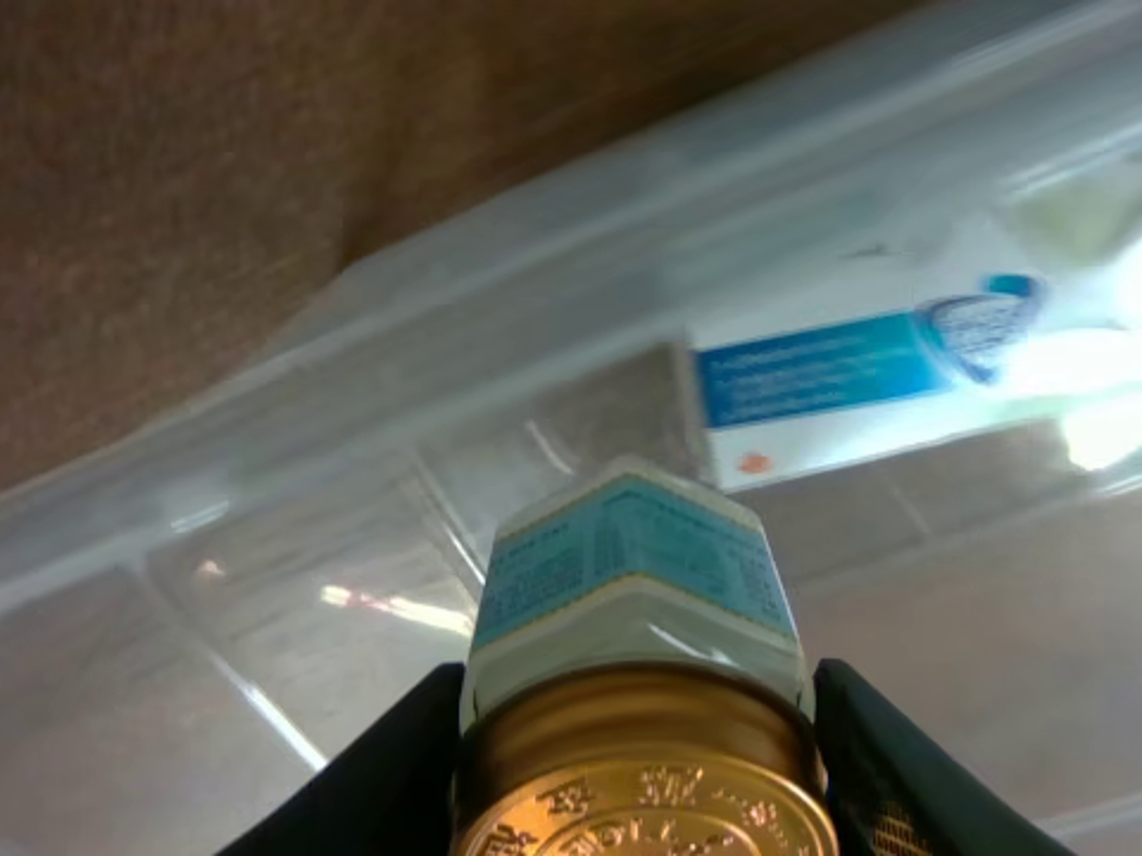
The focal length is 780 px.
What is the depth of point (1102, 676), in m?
0.21
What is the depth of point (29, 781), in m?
0.21
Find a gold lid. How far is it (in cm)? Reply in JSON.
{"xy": [643, 759], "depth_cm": 6.7}
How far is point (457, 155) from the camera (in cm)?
13.7
